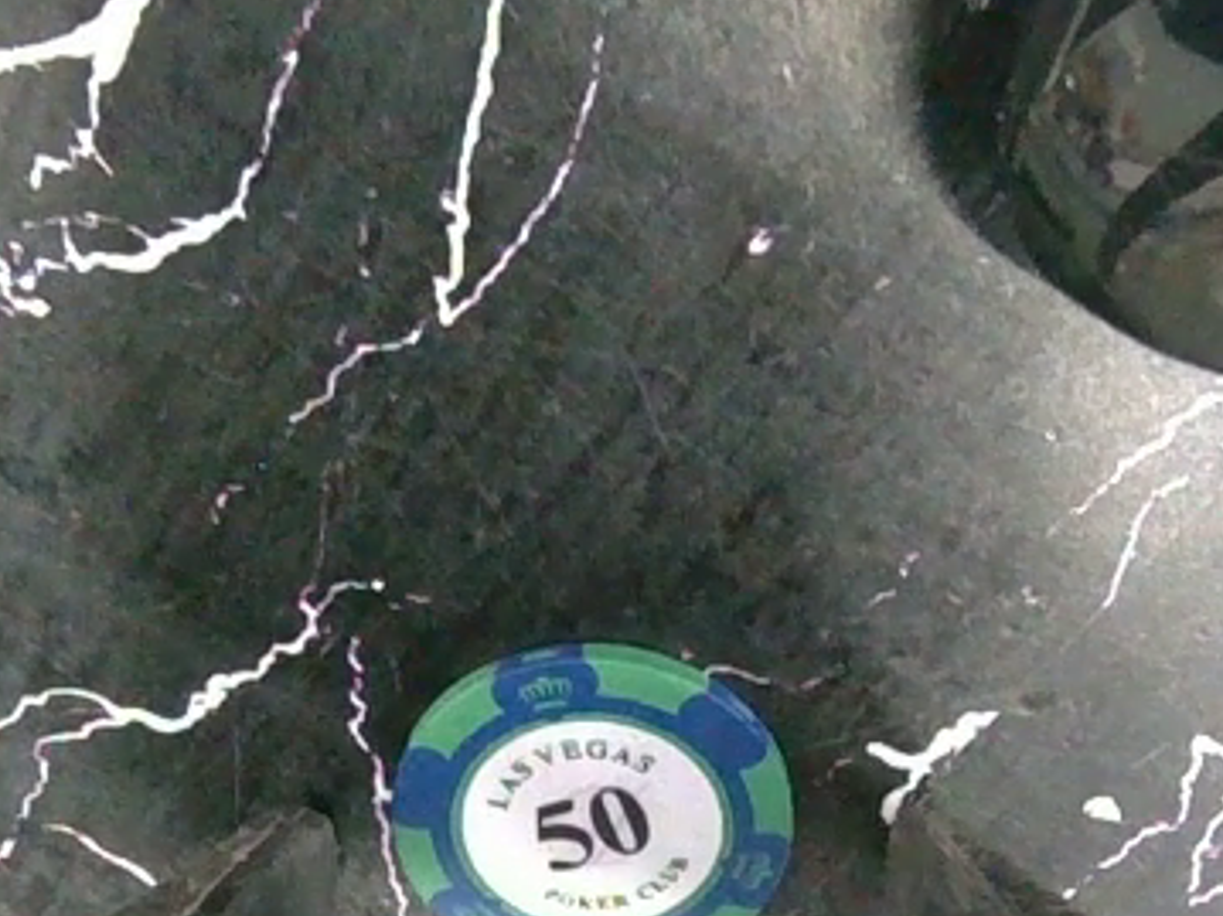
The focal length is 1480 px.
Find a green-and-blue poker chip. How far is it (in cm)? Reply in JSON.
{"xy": [591, 815], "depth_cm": 14.7}
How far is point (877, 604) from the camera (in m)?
0.137
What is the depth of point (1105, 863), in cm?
15.3
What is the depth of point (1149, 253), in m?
0.098
